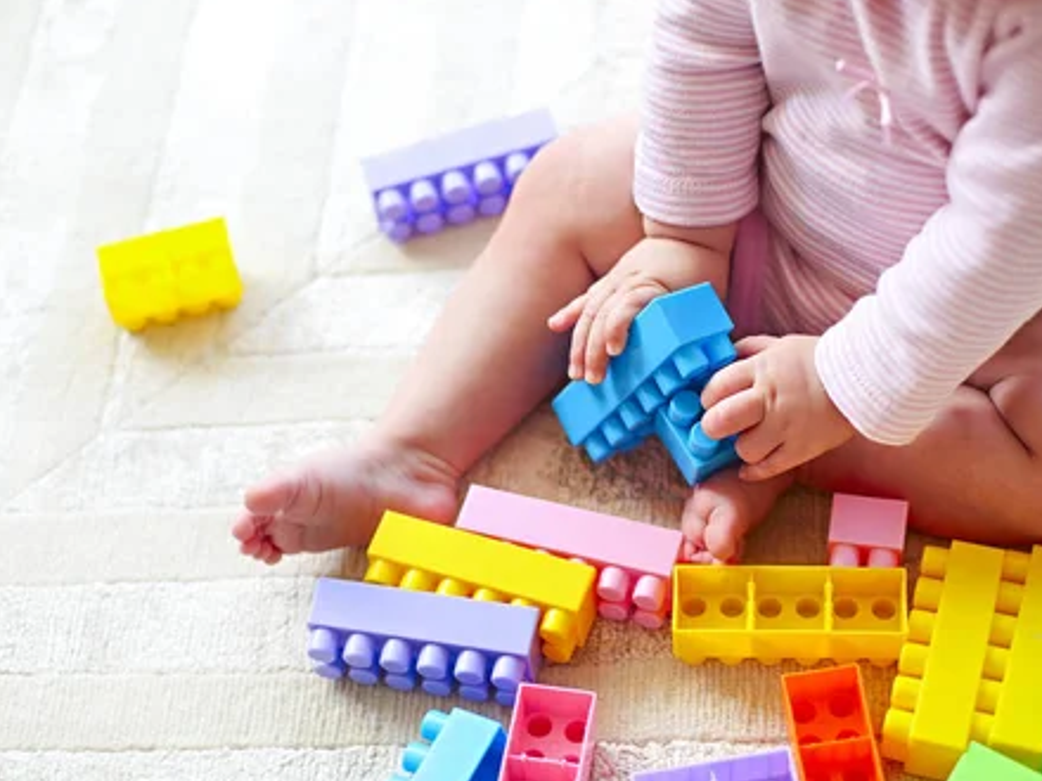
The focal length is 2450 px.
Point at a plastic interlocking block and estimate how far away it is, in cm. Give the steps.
Location: (422, 640)
Edge pixels: (309, 625), (538, 656)
Size in pixels = √((538 - 309)² + (656 - 625)²) = 231 px
Actual size ≈ 9.9 cm
Depth = focal length × actual size / size in pixels = 2450 × 9.9 / 231 = 105.0 cm
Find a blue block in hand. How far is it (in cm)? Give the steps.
Location: (647, 372)
Edge pixels: (574, 443), (721, 301)
Size in pixels = √((721 - 574)² + (443 - 301)²) = 204 px
Actual size ≈ 8.7 cm
Depth = focal length × actual size / size in pixels = 2450 × 8.7 / 204 = 104.5 cm
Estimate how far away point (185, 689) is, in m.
1.075
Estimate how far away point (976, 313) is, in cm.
95.2
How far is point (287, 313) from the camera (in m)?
1.197
